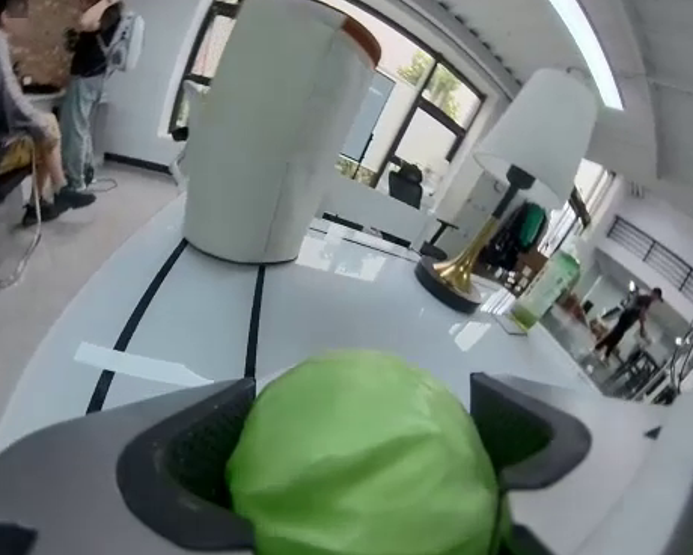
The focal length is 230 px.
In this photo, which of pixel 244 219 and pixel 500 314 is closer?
pixel 244 219

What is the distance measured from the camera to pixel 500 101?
2214 mm

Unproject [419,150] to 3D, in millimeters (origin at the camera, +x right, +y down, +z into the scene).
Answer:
(994, -1767, 2796)

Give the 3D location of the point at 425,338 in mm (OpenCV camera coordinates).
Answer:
(83, 65, 228)

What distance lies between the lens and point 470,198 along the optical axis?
2580 mm

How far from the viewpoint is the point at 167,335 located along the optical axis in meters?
0.12

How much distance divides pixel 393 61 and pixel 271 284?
127.88 inches

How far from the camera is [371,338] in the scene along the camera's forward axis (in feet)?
0.64

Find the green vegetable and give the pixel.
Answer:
(366, 504)

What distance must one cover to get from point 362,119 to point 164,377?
2394mm

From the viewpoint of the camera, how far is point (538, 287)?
1.252 feet

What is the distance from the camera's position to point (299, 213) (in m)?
0.20

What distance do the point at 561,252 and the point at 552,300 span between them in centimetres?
10.5

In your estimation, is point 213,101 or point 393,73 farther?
point 393,73

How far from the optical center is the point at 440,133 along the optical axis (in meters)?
2.68

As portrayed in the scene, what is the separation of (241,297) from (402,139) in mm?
3220

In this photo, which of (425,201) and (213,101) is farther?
(425,201)

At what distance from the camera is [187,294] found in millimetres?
148
